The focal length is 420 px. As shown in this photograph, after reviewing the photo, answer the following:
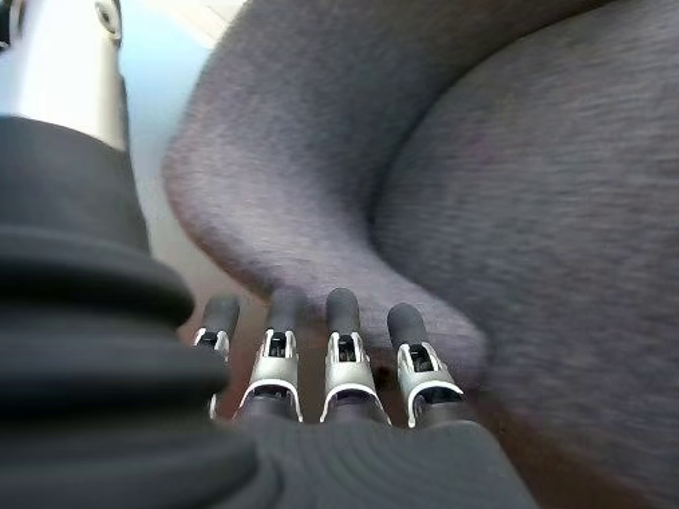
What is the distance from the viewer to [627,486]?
334 millimetres

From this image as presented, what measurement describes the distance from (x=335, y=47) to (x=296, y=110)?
134mm

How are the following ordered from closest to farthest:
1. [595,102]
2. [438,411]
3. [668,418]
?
[438,411]
[668,418]
[595,102]

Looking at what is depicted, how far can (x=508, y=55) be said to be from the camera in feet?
2.21

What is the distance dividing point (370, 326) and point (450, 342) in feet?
0.32

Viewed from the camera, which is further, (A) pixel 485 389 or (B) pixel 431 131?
(B) pixel 431 131

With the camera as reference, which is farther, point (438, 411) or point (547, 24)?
point (547, 24)

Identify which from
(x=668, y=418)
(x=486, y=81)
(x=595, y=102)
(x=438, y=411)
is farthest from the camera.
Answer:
(x=486, y=81)

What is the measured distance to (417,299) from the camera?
1.587 ft

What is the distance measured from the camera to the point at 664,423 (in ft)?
1.08

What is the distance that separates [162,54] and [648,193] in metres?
0.77

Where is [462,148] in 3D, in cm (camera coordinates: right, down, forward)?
(18.4, -16.3, 63.8)

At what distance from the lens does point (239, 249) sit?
1.476 feet

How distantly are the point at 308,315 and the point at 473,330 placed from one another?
182mm

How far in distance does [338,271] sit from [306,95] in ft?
1.38

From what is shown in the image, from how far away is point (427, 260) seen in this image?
580mm

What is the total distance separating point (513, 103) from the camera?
597 mm

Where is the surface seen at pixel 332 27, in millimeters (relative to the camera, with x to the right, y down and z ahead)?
(-12, -410, 719)

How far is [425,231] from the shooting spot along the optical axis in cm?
61.2

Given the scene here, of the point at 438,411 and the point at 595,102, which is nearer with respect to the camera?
the point at 438,411

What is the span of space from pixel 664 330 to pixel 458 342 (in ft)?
0.52

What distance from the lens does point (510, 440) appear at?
1.393 ft

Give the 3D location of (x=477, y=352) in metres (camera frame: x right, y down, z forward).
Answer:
(0.137, 0.097, 0.451)
